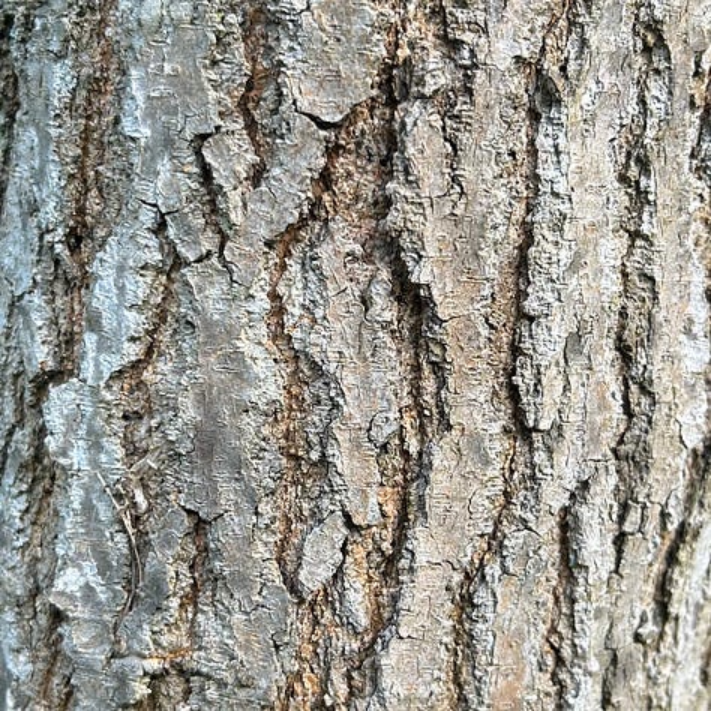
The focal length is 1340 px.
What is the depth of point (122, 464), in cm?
60.4
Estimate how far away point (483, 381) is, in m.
0.595
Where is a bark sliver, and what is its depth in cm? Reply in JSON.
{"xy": [321, 554], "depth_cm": 59.8}
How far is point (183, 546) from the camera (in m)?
0.603
